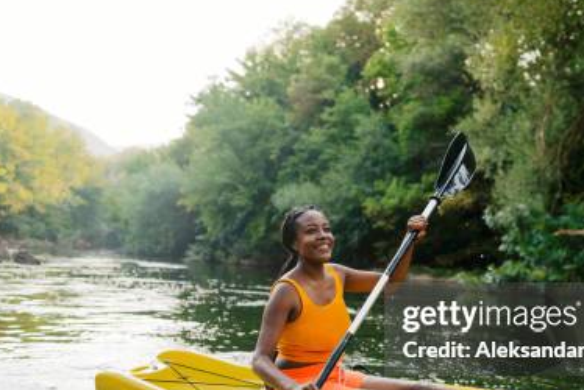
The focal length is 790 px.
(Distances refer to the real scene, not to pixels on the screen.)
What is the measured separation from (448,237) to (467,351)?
490 inches

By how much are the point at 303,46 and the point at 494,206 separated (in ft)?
65.5

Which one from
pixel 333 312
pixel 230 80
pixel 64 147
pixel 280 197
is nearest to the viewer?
pixel 333 312

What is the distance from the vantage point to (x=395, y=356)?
25.1 ft

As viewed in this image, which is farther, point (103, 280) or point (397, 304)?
point (103, 280)

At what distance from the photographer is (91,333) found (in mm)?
8423

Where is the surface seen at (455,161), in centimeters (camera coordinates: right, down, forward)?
(115, -23, 552)

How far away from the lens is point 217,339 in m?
8.48

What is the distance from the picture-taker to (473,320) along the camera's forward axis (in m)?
11.2

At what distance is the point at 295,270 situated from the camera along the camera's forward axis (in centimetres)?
405

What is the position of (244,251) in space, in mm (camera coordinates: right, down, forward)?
(-1895, 2275, 31314)

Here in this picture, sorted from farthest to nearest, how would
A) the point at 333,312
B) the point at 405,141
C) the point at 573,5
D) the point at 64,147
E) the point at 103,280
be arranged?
the point at 64,147, the point at 405,141, the point at 103,280, the point at 573,5, the point at 333,312

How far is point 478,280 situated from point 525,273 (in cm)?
241

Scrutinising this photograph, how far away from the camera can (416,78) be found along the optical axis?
20.8m

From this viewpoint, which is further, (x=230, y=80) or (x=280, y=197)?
(x=230, y=80)

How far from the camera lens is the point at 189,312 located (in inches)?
442

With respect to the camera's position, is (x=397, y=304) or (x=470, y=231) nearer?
(x=397, y=304)

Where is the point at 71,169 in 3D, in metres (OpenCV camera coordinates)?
(-14.77, -1.71, 52.81)

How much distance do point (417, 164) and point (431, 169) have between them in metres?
1.46

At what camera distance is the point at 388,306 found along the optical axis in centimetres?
1295

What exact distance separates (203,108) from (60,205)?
59.4 feet

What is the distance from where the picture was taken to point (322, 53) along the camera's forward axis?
28.6 metres

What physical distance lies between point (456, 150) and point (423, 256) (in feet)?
53.3
